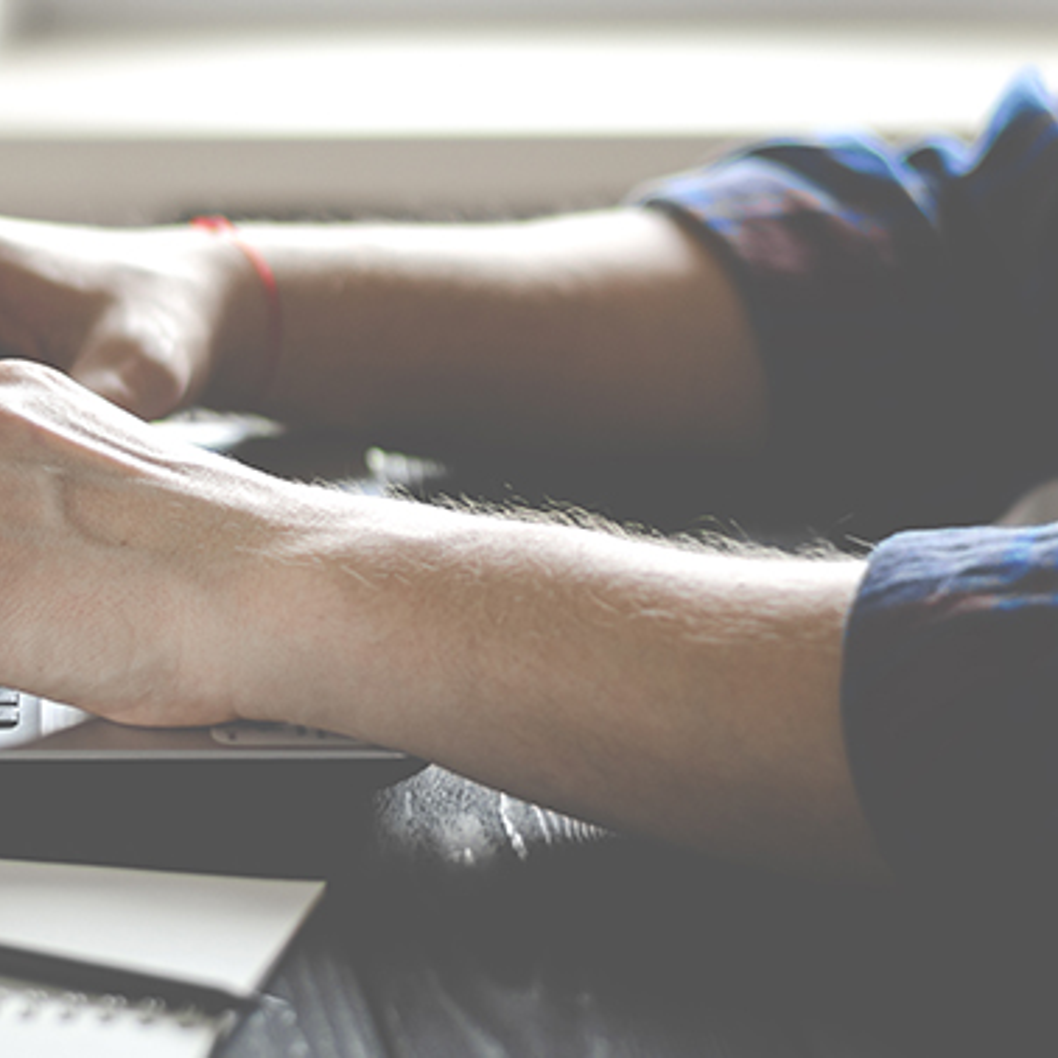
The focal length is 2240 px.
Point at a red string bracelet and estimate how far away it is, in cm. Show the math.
Pixel: (264, 289)
Opposite edges: (225, 216), (272, 384)
Size in pixels = √((272 - 225)² + (384 - 216)²) = 174 px
True size ≈ 5.9 cm
Depth = focal length × true size / size in pixels = 2240 × 5.9 / 174 = 76.0 cm
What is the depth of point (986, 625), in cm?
48.7
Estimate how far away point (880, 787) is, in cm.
48.9
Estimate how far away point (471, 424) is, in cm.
75.5
